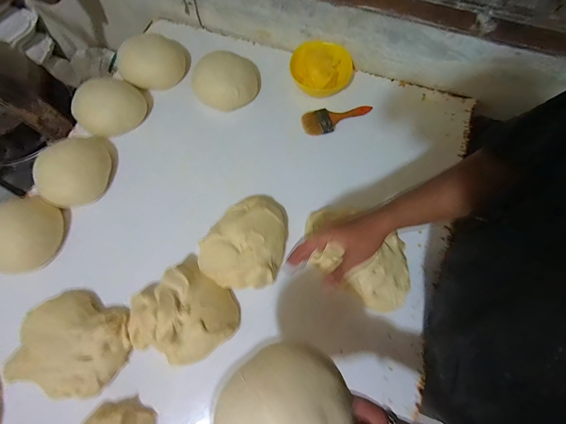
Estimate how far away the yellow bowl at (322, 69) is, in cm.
70.9
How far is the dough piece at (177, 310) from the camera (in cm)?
53.0
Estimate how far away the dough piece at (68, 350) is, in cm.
52.6
